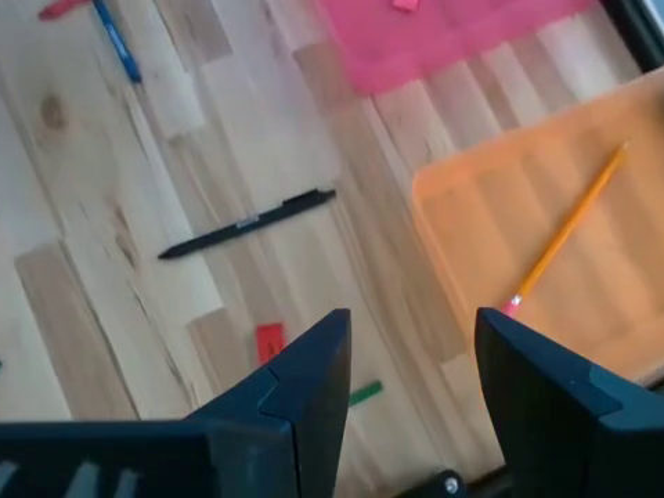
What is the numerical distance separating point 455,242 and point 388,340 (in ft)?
0.316

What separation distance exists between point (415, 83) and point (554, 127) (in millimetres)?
121

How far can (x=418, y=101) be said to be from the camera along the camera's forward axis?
37.6 cm

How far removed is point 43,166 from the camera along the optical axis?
0.379m

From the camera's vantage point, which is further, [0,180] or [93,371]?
[0,180]

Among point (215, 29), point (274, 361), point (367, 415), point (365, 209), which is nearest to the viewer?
point (274, 361)

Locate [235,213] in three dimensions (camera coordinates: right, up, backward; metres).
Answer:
(-0.075, 0.028, -0.368)

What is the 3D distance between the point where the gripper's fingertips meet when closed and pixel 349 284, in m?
0.250

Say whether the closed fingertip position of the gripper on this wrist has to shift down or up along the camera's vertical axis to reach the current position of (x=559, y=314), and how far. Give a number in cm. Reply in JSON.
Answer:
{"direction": "down", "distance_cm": 3.5}

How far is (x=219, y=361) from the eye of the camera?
35.3 centimetres

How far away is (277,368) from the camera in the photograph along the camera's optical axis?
74 mm

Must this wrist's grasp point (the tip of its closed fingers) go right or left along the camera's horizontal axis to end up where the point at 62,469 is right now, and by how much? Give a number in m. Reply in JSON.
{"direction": "left", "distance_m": 0.043}

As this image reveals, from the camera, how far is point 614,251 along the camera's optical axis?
0.350m

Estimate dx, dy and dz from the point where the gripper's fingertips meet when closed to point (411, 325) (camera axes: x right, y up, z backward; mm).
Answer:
(42, -42, -243)

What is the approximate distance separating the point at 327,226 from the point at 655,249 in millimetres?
274

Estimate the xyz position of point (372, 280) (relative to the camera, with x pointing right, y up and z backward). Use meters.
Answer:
(0.034, -0.025, -0.357)

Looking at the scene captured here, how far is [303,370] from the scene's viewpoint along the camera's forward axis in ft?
0.240

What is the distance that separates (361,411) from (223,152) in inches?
9.20

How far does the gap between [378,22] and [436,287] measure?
234 mm

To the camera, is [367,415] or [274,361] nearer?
[274,361]

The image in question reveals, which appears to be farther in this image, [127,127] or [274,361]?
[127,127]

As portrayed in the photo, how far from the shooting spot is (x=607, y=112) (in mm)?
346

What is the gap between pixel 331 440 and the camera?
0.081 meters

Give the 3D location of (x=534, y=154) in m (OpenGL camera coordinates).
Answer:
(0.172, 0.080, -0.365)

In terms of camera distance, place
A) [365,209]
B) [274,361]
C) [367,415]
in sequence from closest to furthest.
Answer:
1. [274,361]
2. [367,415]
3. [365,209]

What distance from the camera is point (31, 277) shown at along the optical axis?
36.6 cm

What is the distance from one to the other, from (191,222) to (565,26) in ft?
1.198
